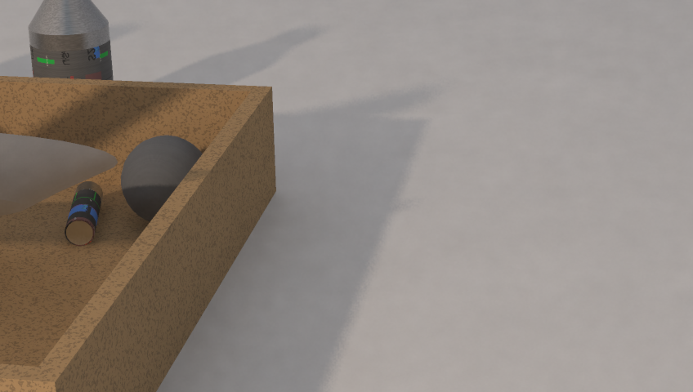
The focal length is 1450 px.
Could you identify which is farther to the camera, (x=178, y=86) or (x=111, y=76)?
(x=111, y=76)

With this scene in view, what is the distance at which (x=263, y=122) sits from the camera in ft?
3.09

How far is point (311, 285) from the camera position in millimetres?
852

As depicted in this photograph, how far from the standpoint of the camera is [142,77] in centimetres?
123.5

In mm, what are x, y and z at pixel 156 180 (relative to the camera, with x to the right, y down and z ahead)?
(-118, -10, 898)

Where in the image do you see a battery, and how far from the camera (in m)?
(83, 213), 0.905 m

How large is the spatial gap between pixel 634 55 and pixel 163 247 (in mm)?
655

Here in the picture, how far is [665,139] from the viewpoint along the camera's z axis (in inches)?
42.21

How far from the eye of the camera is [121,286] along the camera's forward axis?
0.68 metres

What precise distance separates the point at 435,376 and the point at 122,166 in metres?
0.33

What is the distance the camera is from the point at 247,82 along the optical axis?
1219 mm

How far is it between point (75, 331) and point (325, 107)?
21.27 inches

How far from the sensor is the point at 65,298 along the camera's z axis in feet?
2.74

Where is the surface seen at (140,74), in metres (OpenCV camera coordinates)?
(-0.177, -0.104, 1.244)

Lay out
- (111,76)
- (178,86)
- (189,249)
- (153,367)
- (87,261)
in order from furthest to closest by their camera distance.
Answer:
(111,76) > (178,86) > (87,261) > (189,249) > (153,367)

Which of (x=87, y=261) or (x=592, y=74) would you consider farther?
(x=592, y=74)

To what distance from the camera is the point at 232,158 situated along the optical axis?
2.847 ft

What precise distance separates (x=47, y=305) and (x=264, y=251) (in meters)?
0.14
